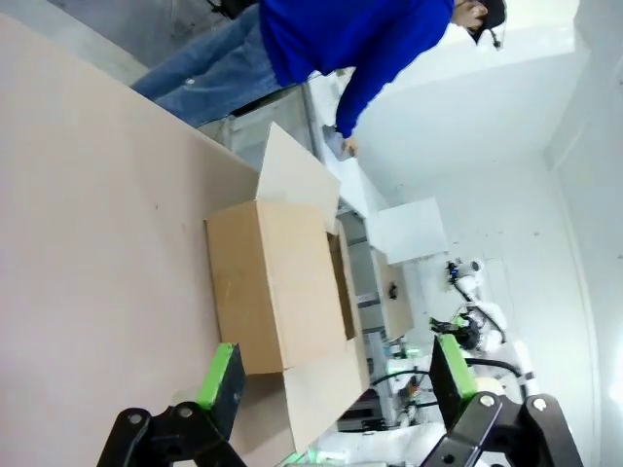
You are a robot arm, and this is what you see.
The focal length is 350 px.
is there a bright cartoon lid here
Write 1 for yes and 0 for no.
0
